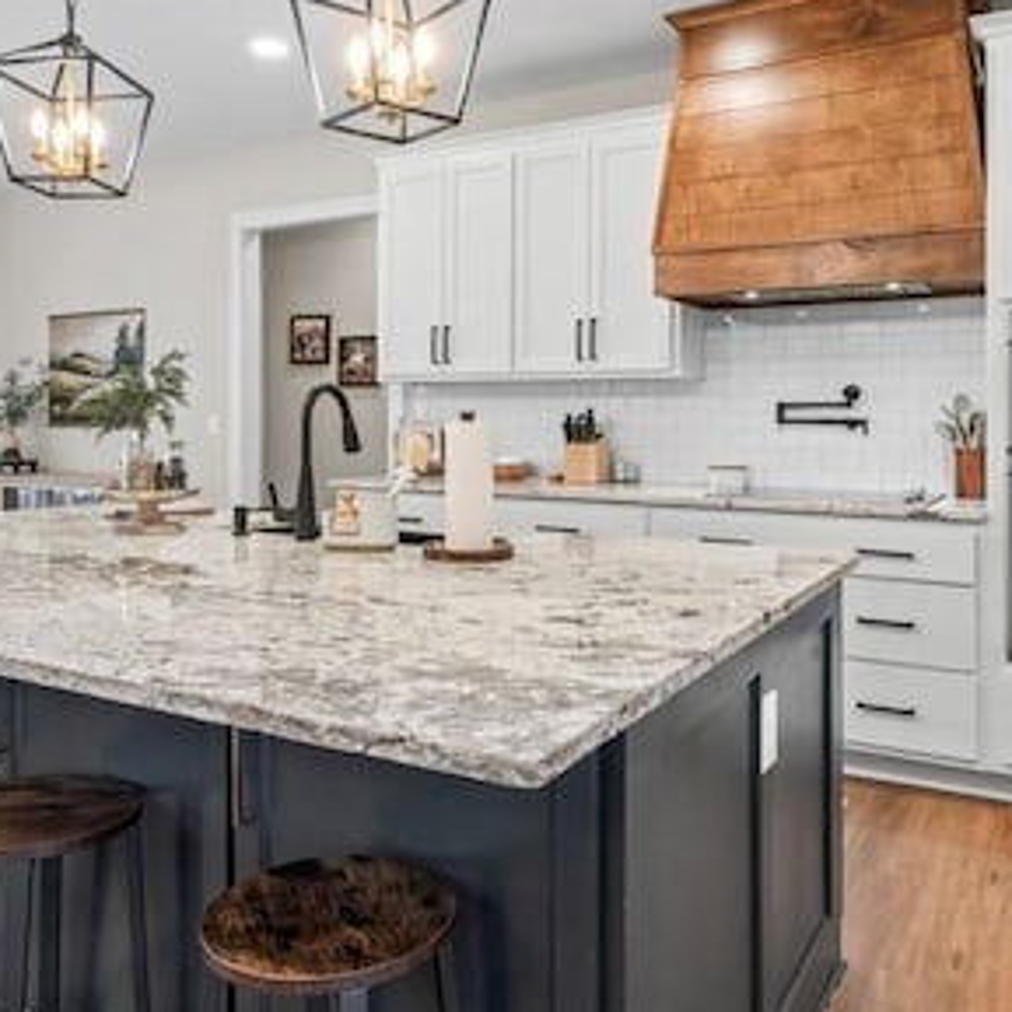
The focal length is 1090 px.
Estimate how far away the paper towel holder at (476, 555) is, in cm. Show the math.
Opposite edges: (423, 552), (514, 549)
Real size ≈ 19.6 cm
Size in pixels = sqrt((514 - 423)^2 + (552 - 549)^2) = 91 px
Distance = focal length * real size / size in pixels = 1090 * 19.6 / 91 = 234.8 cm
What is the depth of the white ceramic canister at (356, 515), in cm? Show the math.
Opposite edges: (321, 517), (399, 517)
Real size ≈ 18.0 cm
Size in pixels = 399 - 321 = 78 px
Distance = focal length * real size / size in pixels = 1090 * 18.0 / 78 = 251.5 cm
